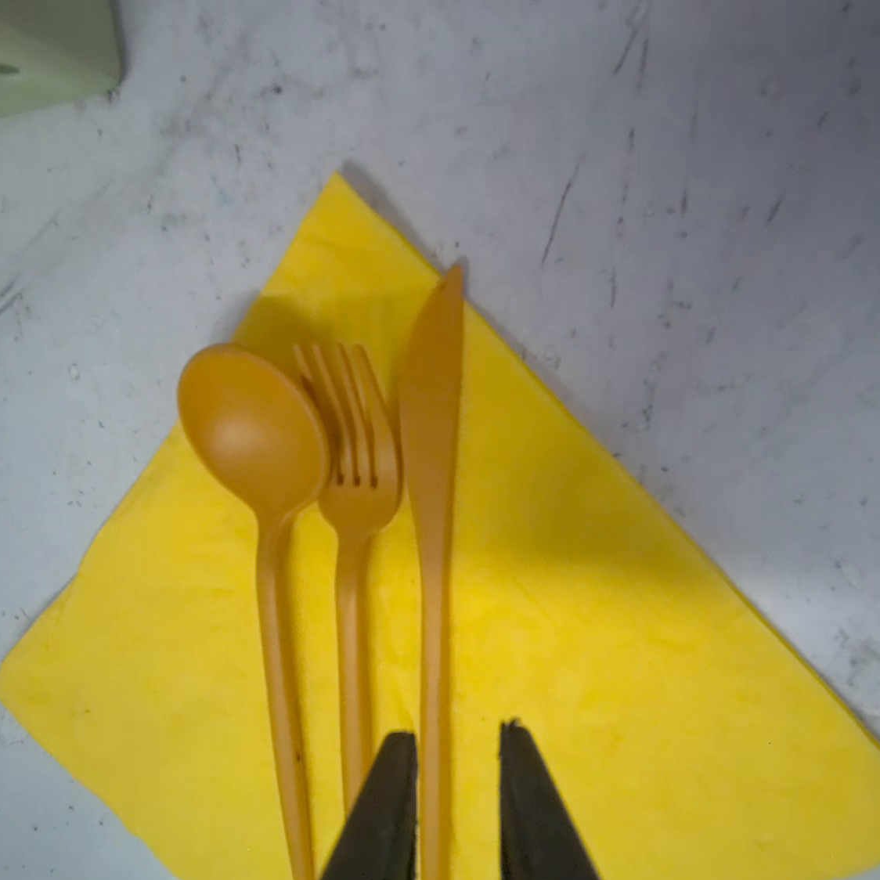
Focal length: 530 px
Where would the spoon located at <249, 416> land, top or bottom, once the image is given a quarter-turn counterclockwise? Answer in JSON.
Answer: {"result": "bottom"}
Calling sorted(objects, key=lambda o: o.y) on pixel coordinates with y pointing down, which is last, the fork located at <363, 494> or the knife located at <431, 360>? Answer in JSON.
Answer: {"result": "the fork"}
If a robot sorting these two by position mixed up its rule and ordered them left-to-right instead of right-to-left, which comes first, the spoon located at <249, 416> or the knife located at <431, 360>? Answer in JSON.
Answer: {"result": "the spoon"}
